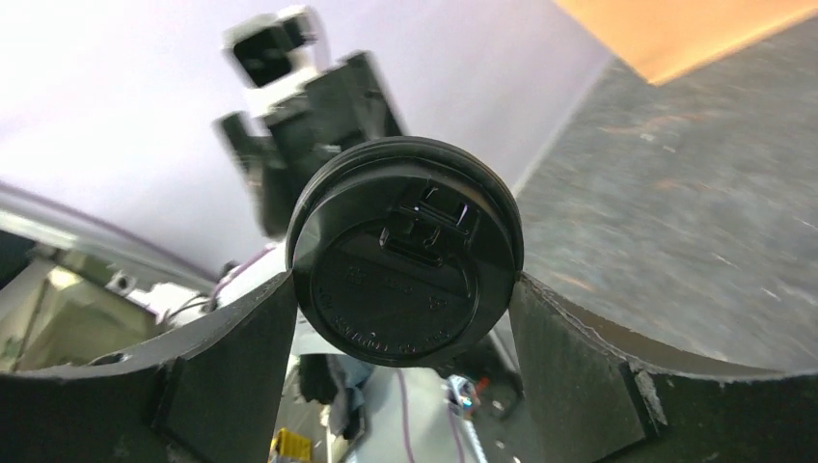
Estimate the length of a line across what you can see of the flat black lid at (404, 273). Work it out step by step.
Actual span ≈ 8.5 cm
Endpoints: (404, 137), (404, 367)
Apparent span = 367 - 137 = 230 px
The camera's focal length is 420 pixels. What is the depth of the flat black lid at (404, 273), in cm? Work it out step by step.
Distance = focal length × actual span / apparent span = 420 × 8.5 / 230 = 15.5 cm
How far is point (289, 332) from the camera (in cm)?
13.5
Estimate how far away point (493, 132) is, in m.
0.829
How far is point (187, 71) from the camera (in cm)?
68.2
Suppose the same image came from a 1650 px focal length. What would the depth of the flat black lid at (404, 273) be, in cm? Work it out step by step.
Distance = focal length × actual span / apparent span = 1650 × 8.5 / 230 = 61.0 cm
